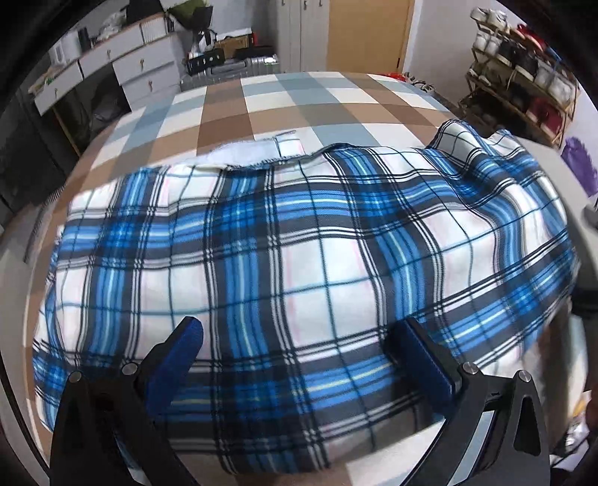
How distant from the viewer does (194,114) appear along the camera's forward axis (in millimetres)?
248

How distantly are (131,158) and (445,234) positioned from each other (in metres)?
0.324

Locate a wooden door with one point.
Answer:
(369, 33)

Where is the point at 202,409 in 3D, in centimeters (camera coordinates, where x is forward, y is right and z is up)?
(8.1, -4.4, -7.0)

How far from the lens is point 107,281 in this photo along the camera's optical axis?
0.098 metres

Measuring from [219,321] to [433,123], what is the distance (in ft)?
1.191

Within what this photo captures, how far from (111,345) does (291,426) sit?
10.2 centimetres

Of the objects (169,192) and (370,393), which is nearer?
(370,393)

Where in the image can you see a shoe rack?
(523, 71)

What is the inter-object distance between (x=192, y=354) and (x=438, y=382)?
0.101 m

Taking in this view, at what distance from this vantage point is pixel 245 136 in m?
0.212

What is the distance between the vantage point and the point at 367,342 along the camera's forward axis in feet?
0.324

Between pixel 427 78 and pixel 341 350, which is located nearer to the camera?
pixel 341 350

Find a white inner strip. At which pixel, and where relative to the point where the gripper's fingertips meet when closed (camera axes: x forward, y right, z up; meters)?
(258,151), offset (0.035, -0.032, 0.117)

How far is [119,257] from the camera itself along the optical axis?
0.106 m

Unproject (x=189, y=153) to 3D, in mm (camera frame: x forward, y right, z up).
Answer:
(202, -113, 107)

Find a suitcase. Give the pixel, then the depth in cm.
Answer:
(232,71), 71.5 cm

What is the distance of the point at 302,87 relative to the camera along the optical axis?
287 millimetres

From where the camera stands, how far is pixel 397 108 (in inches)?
10.55

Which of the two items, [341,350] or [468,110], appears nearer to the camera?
[341,350]

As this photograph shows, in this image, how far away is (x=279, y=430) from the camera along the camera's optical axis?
78 millimetres
